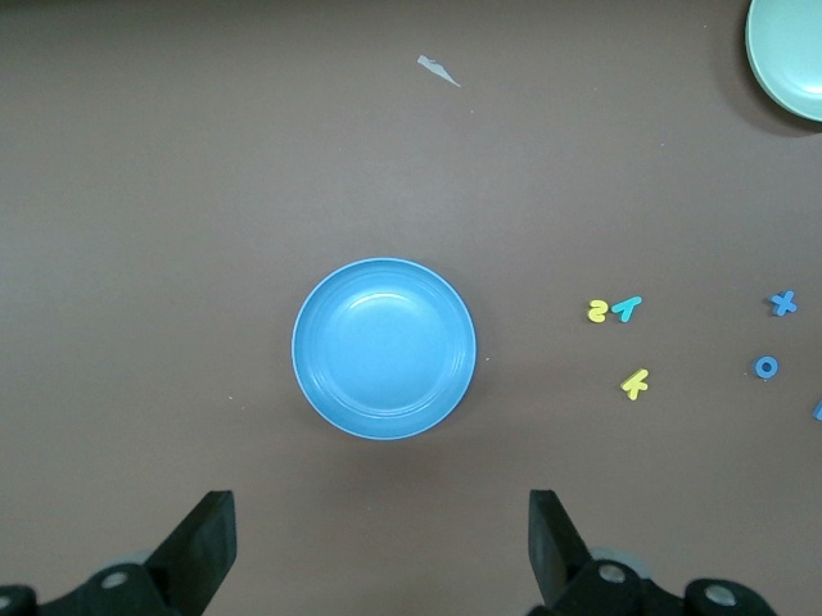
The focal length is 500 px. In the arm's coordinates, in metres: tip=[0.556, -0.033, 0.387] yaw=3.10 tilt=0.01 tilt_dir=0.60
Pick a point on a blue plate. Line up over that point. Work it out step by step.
Blue plate: pixel (383, 343)
Where the gripper would land: (408, 337)
Offset right in the picture: about -0.028 m
Offset up in the picture: about -0.006 m
Picture right, in the arm's axes = (cos(yaw), sin(yaw)) = (cos(3.10), sin(3.10)) = (-0.999, 0.042)
Picture up, in the arm's axes = (-sin(yaw), cos(yaw)) = (-0.042, -0.999)
Move = offset right * picture right + offset up * picture up = -0.028 * (-0.999, 0.042) + (-0.006) * (-0.042, -0.999) = (0.028, 0.005) m
Target = tip + move = (0.556, -0.033) + (0.028, 0.005) = (0.584, -0.028) m
Distance to move = sqrt(0.028^2 + 0.005^2) = 0.028 m
Lined up to begin with (within 0.02 m)? 0.028 >= 0.02, so no
